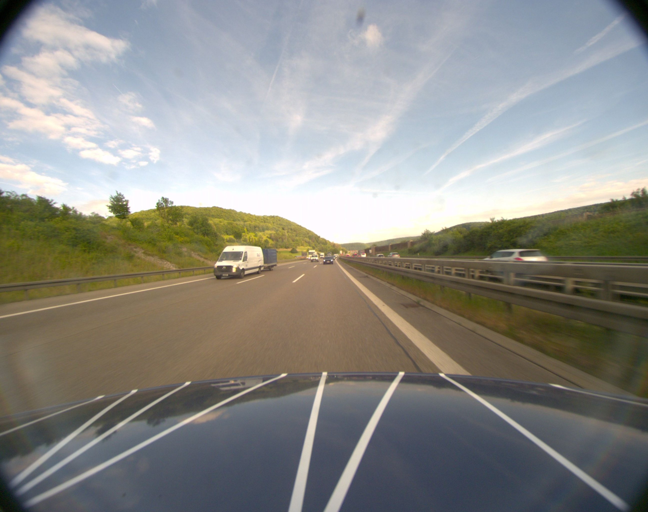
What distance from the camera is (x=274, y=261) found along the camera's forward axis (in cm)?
2689

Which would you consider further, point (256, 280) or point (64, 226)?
point (64, 226)

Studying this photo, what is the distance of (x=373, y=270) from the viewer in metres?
16.5

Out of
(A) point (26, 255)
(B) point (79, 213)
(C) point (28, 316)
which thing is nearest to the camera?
(C) point (28, 316)

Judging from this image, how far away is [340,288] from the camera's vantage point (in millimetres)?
11358

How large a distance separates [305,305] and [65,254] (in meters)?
22.1

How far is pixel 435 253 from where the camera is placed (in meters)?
50.6

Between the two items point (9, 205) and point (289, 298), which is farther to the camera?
point (9, 205)

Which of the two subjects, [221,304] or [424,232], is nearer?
[221,304]

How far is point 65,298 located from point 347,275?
15662mm

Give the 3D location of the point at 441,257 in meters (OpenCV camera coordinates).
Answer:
(23.97, -0.26, 47.03)

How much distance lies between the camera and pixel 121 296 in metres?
10.5

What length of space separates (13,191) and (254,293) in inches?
1097

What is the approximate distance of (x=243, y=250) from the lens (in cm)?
1792

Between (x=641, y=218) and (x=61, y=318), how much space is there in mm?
39715

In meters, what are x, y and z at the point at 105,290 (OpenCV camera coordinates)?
(-12.81, 1.87, 13.24)

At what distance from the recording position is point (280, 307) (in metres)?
7.55

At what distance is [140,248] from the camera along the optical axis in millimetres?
27437

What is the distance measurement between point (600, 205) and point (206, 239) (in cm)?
5798

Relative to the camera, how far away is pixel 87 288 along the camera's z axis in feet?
48.6

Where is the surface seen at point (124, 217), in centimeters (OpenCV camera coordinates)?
(-2851, -580, 3224)

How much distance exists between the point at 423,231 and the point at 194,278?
233 feet

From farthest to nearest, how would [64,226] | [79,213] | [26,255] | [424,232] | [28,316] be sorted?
[424,232]
[79,213]
[64,226]
[26,255]
[28,316]
